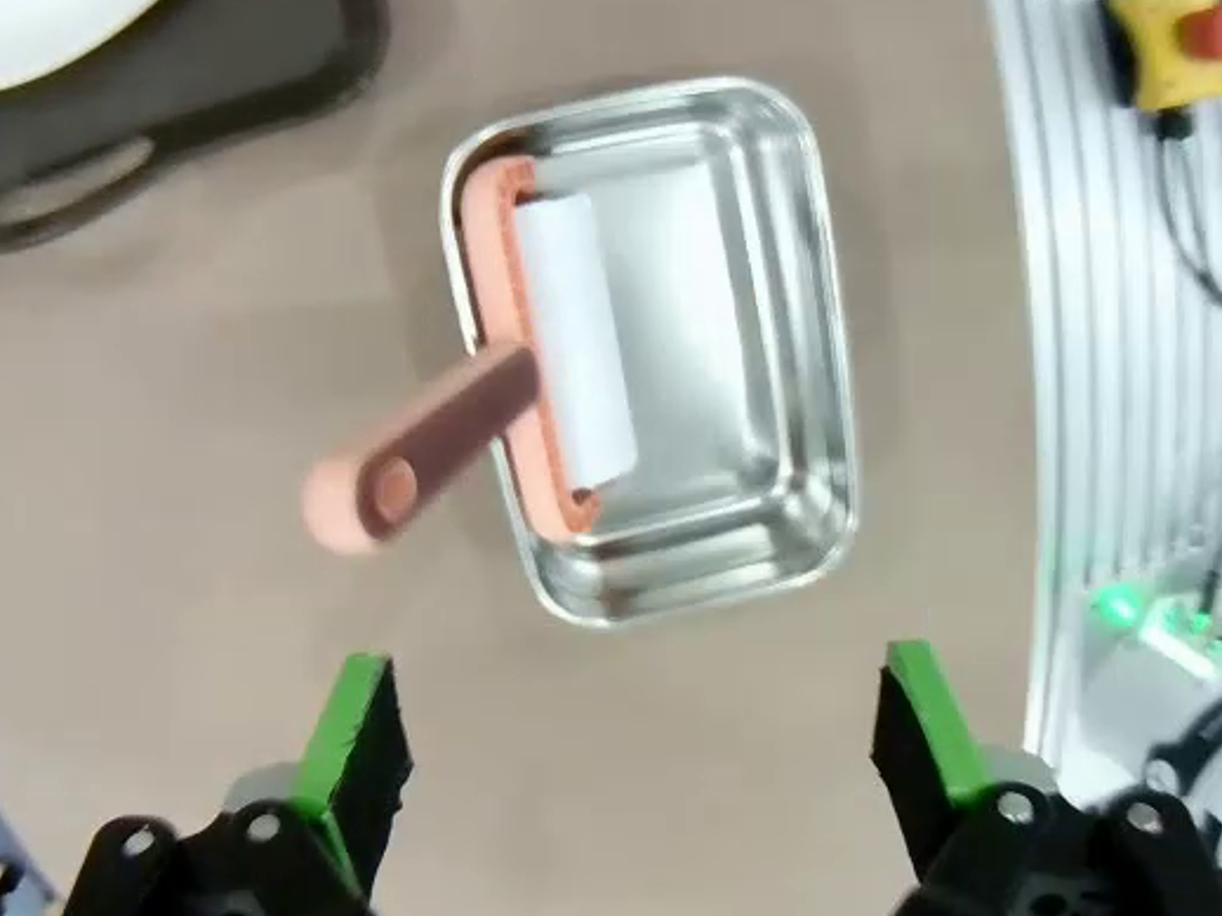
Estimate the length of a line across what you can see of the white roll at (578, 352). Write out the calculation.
True size ≈ 10.0 cm
Edge pixels: (551, 199), (602, 482)
Size in the image = √((602 − 551)² + (482 − 199)²) = 288 px
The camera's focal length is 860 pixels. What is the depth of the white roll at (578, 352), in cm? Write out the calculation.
Depth = focal length × true size / size in the image = 860 × 10.0 / 288 = 29.9 cm
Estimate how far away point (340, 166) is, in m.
0.302
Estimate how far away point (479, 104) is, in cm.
30.4
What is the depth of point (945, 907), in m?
0.075
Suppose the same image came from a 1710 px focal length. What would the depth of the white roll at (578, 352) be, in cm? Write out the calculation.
Depth = focal length × true size / size in the image = 1710 × 10.0 / 288 = 59.4 cm
